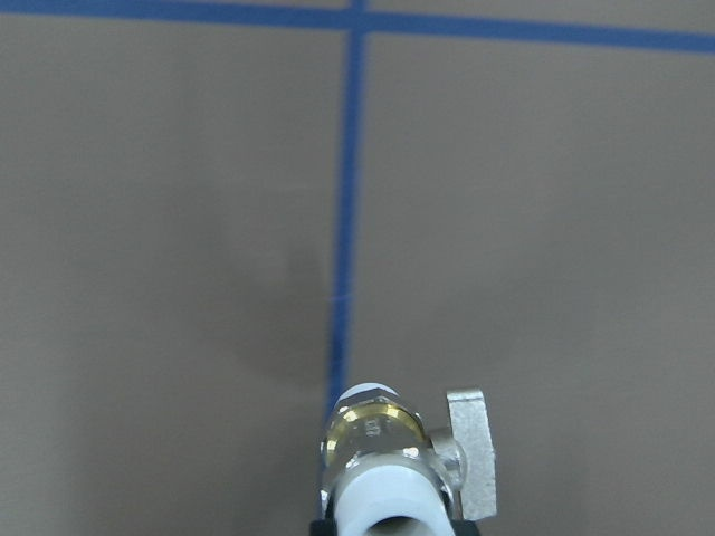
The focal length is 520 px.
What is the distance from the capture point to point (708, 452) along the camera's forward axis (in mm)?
293

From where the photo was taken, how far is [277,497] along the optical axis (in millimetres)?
275

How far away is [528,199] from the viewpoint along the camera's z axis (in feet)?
0.886

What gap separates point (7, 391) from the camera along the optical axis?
26.1cm

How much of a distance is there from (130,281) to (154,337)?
31 millimetres

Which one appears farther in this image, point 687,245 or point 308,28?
point 687,245

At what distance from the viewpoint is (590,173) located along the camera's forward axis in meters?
0.271

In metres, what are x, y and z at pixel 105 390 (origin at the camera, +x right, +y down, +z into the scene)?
(-0.128, 0.061, 0.264)

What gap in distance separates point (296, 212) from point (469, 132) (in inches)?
3.83

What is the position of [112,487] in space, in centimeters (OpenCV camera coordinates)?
(-12.7, 11.3, 26.9)

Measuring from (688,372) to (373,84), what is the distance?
0.232 metres

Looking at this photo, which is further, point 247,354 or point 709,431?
point 709,431

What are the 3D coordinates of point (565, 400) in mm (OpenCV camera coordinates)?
(114, 71, 282)

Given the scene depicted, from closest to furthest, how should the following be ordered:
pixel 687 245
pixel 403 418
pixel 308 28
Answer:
pixel 403 418 < pixel 308 28 < pixel 687 245

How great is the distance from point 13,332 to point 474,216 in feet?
0.786

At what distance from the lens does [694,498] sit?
29.6 centimetres

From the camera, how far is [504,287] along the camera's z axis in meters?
0.274

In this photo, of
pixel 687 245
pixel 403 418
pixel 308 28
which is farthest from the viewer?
pixel 687 245

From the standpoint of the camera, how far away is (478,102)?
263 millimetres

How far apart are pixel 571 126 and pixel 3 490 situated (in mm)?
348

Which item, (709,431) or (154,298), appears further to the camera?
(709,431)

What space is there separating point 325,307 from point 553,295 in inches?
4.77

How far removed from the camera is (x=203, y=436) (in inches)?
10.61
